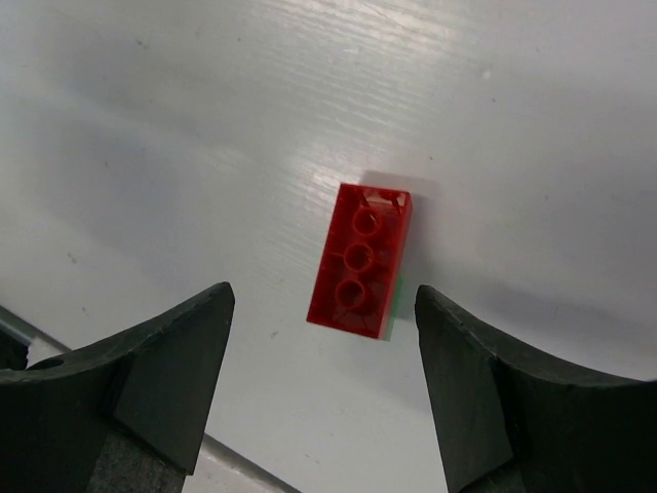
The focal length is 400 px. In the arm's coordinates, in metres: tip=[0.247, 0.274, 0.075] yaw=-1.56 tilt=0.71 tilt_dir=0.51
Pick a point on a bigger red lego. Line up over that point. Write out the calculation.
Bigger red lego: pixel (352, 300)
Spot straight below the gripper: (348, 272)
Error right in the image: about 0.002 m
Error up in the image: about -0.013 m
Image right, in the arm's axes = (cos(yaw), sin(yaw)) = (cos(-1.56), sin(-1.56)) = (0.011, -1.000)
Image up, in the arm's axes = (-sin(yaw), cos(yaw)) = (1.000, 0.011)
Move = error right * image right + error up * image up = 0.002 * (0.011, -1.000) + (-0.013) * (1.000, 0.011) = (-0.013, -0.002) m
Target = tip + move = (0.247, 0.274) + (-0.013, -0.002) = (0.234, 0.272) m
Length of the move = sqrt((-0.013)^2 + (-0.002)^2) = 0.013 m
Lined up already (within 0.02 m)? 0.013 < 0.02, so yes
